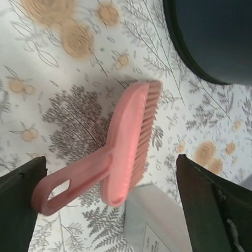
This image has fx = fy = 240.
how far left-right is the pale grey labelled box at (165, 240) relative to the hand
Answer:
5.2cm to the right, more or less.
